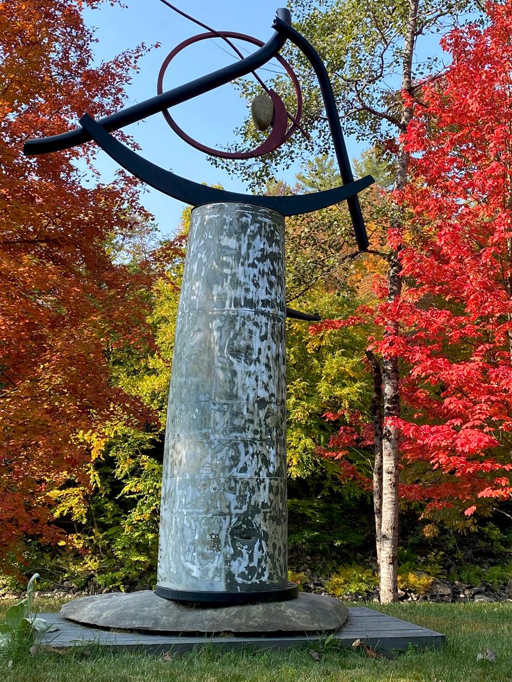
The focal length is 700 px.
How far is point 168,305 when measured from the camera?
17.1 m

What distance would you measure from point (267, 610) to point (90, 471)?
12.8 meters

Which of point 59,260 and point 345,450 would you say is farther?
point 345,450

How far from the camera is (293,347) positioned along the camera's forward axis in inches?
659

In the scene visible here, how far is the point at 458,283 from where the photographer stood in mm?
9969

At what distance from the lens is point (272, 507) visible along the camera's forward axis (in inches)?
203

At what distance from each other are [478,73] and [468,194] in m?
1.78

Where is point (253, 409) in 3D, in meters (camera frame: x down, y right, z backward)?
(0.51, -0.02, -5.23)

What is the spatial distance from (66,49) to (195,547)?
8001 mm

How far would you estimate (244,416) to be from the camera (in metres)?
5.18

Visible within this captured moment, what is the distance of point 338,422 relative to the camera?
1770 centimetres

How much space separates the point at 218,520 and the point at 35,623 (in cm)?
136

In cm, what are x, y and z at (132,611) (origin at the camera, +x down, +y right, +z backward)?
(184, -84, -477)

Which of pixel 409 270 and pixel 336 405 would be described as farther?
pixel 336 405

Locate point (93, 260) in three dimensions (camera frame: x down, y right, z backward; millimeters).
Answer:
(-1094, -2218, -9488)

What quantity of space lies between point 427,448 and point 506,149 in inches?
181

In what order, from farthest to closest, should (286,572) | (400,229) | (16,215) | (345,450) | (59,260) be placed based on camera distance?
(345,450) > (400,229) > (59,260) > (16,215) > (286,572)

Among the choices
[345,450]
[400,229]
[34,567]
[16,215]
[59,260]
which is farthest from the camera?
[34,567]

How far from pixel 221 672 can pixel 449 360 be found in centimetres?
798

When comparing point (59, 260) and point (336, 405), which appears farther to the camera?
point (336, 405)

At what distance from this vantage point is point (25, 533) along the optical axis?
17.5 metres

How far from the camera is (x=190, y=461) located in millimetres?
5149

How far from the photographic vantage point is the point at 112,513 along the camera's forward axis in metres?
17.7
